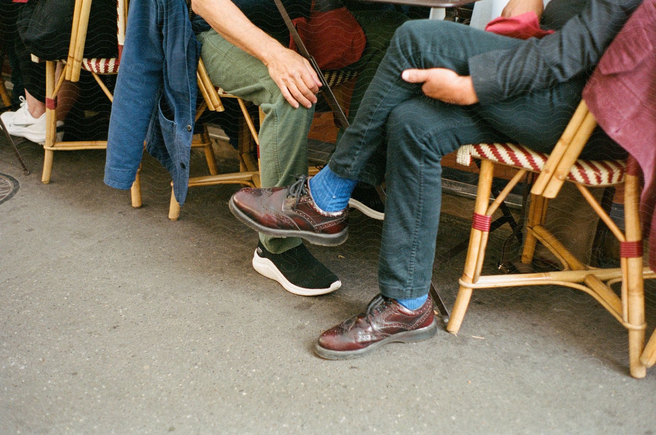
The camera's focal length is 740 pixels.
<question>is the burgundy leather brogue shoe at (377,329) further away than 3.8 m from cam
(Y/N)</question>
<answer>N</answer>
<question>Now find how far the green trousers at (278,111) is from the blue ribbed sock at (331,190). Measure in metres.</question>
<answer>Straight line: 0.25 m.</answer>
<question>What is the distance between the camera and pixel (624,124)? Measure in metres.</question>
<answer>Approximately 1.48 m.</answer>
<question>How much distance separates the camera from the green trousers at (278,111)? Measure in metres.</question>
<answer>It's 1.83 m away.</answer>
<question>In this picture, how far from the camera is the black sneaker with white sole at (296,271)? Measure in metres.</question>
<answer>Roughly 1.97 m from the viewpoint.</answer>
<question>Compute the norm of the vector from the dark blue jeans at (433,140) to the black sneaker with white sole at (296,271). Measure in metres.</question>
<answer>They're about 0.57 m apart.</answer>
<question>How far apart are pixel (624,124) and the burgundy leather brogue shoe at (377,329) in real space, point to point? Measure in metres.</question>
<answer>~0.70 m</answer>
